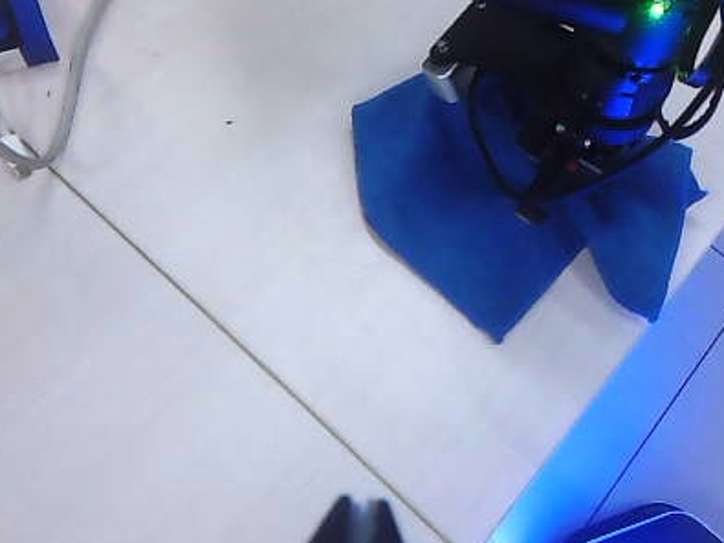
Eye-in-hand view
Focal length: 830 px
Query: left or right for the rag at pixel column 464, row 211
Result: right
Query: How far must you still advance to be level with the rag at pixel column 464, row 211? Use millimetres.
Result: approximately 392 mm
